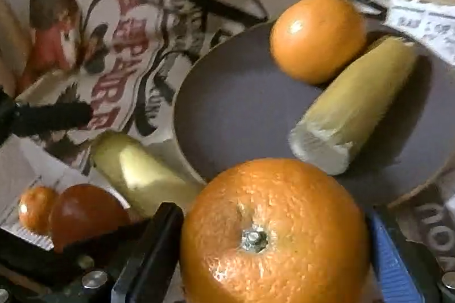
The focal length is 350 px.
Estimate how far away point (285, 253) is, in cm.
9.0
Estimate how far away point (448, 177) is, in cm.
19.1
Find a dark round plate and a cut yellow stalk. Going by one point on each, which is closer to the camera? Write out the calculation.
Dark round plate: at (235, 106), depth ~ 25.2 cm
Cut yellow stalk: at (336, 126), depth ~ 18.2 cm
Depths: 18.2 < 25.2
Closer to the camera: cut yellow stalk
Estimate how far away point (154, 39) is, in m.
0.332
